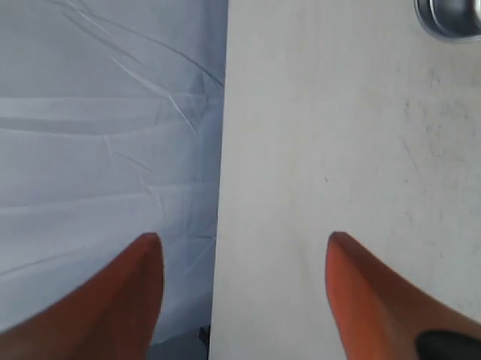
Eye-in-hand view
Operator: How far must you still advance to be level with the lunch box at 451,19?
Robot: 0.174 meters
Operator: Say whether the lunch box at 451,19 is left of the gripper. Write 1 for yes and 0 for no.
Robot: 0
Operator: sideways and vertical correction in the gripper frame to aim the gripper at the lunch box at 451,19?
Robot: right by 0.143 meters, up by 0.075 meters
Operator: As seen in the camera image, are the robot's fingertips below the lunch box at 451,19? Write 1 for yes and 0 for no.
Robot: 1
